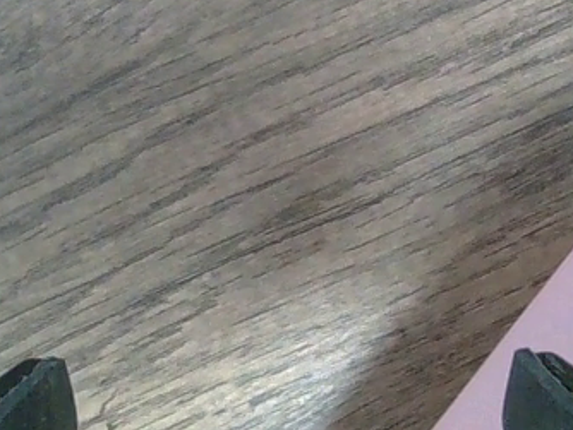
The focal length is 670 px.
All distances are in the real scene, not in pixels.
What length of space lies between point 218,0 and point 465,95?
0.059 m

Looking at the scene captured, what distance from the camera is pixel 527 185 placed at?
0.478 ft

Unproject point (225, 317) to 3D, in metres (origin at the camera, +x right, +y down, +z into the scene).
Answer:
(-0.014, 0.023, 0.155)

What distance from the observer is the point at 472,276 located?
149mm

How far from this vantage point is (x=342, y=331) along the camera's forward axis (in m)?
0.153

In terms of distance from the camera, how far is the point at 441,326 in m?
0.151

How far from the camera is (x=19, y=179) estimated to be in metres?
0.156

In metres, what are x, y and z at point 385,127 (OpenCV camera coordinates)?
(0.022, -0.019, 0.147)

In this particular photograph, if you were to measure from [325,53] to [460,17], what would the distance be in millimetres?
31

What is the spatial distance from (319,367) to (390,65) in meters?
0.069

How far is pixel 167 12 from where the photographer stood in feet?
0.488

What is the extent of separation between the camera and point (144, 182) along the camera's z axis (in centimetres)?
15.3

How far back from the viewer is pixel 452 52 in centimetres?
14.4

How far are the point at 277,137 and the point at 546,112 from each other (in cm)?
5.9

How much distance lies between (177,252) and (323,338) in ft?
0.125

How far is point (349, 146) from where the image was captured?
5.84 inches

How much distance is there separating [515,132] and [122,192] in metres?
0.089

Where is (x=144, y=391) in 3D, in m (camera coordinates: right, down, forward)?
(-0.032, 0.040, 0.158)
